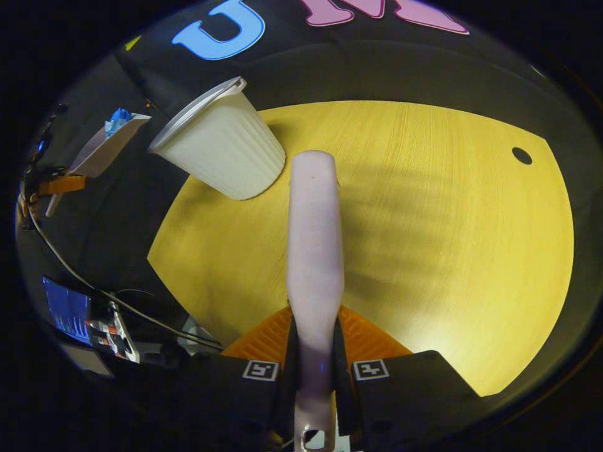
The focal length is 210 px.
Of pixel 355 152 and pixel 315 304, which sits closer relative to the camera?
pixel 315 304

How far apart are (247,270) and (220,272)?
5.9cm

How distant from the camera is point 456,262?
174mm

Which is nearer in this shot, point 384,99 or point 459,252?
point 459,252

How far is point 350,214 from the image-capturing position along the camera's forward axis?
25.0 centimetres

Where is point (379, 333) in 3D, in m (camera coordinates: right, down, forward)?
(0.043, 0.068, 0.091)

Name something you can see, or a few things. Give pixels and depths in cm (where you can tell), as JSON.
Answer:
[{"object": "yellow table", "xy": [441, 250], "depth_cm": 18.7}, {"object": "blue trash", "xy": [117, 118]}, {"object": "small broom", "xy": [314, 238]}, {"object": "dustpan", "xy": [98, 151]}, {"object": "ribbed bin", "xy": [221, 151]}]

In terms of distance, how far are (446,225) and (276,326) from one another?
219 millimetres

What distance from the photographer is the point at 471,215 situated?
18.2 cm

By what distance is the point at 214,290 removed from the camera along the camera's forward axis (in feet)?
0.976

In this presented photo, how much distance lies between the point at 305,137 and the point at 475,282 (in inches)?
14.73

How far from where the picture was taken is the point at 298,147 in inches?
13.37

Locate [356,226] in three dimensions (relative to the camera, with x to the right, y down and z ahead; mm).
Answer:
(68, 1, 241)

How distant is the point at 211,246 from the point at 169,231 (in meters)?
0.194

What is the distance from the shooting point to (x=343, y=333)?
9.6 centimetres

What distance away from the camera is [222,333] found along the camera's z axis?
10.23 inches

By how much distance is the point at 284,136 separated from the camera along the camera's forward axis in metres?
0.370

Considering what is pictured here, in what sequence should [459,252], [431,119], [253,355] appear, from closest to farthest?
[253,355] < [459,252] < [431,119]
